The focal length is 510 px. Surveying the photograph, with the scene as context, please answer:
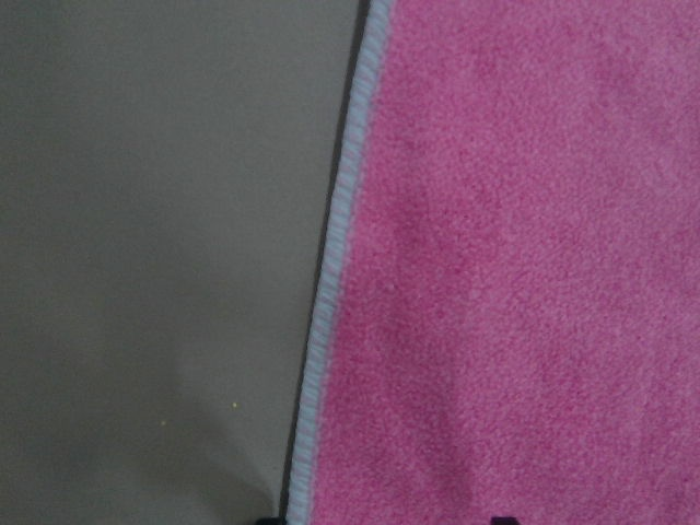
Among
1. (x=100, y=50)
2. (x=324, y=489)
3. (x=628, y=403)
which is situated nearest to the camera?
(x=100, y=50)

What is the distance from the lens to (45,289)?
128 millimetres

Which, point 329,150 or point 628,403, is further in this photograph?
point 628,403

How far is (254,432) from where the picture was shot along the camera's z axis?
0.144 metres

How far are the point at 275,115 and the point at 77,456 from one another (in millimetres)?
105

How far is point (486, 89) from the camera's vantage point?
0.150 metres

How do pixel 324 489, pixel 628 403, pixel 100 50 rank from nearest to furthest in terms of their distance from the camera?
1. pixel 100 50
2. pixel 324 489
3. pixel 628 403

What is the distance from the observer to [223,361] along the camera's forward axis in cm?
14.0

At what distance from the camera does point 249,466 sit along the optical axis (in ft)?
0.474

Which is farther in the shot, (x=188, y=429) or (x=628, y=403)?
(x=628, y=403)

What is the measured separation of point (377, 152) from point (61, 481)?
12.3 centimetres

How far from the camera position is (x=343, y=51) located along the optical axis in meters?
0.140

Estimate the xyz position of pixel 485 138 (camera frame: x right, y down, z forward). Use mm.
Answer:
(40, -38, 151)

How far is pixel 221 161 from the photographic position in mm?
136

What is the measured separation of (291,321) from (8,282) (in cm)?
7.2

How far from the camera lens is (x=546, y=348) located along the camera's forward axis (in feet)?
0.532

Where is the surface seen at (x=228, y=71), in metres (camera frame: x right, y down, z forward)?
(-0.032, -0.051, 0.134)

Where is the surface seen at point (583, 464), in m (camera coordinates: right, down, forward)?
(0.077, 0.066, 0.168)

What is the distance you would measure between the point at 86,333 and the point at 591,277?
5.92 inches

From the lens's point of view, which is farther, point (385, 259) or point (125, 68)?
point (385, 259)

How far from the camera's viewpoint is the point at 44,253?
128 mm

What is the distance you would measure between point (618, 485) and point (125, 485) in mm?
158

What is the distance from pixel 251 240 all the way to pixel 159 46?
0.179 feet
